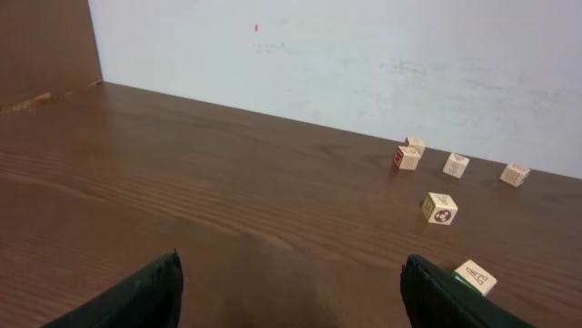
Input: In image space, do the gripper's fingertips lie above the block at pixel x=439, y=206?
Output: No.
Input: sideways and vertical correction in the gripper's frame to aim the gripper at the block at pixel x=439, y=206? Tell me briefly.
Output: Go 18.9 cm right and 14.3 cm down.
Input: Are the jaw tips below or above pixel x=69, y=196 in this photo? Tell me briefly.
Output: The jaw tips appear below pixel x=69, y=196 in the photo.
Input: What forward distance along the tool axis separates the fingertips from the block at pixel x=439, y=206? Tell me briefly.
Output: 24.6 cm.
